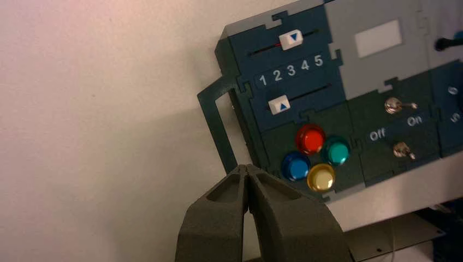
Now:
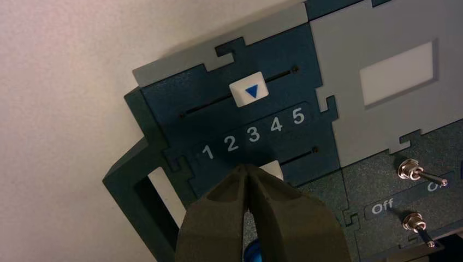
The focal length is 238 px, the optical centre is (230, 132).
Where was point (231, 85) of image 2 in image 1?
[280, 37]
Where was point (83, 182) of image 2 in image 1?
[155, 129]
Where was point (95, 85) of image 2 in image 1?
[175, 56]
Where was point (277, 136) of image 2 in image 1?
[306, 73]
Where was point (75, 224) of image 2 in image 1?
[143, 165]
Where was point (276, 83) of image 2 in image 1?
[305, 38]
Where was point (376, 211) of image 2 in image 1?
[373, 138]
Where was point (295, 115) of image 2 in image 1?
[316, 60]
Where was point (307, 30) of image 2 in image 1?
[323, 9]
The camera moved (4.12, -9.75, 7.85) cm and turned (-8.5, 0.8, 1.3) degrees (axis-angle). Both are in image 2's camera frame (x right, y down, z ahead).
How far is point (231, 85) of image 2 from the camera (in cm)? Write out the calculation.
Match in image 1: (280, 37)
Lens distortion: small
Corrected for the turn = (280, 37) rotated by (8.5, -0.8, -1.3) degrees = (277, -8)
Disparity in y = -8 - 85 = -93 px
Pixels from centre = -8 - 132 = -140 px
Depth = (focal length · move down - pixels from centre · move ahead) / disparity = (238 · (-9.75) - (-140) · 7.85) / (-93) = (-2320.5 - (-1099)) / (-93) = -1221.5 / (-93) = 13.1 cm
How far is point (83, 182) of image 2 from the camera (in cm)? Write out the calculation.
Match in image 1: (155, 129)
Lens distortion: small
Corrected for the turn = (155, 129) rotated by (8.5, -0.8, -1.3) degrees = (150, 95)
Disparity in y = 95 - 182 = -87 px
Pixels from centre = 95 - 132 = -37 px
Depth = (focal length · move down - pixels from centre · move ahead) / disparity = (238 · (-9.75) - (-37) · 7.85) / (-87) = (-2320.5 - (-290.45)) / (-87) = -2030.05 / (-87) = 23.3 cm
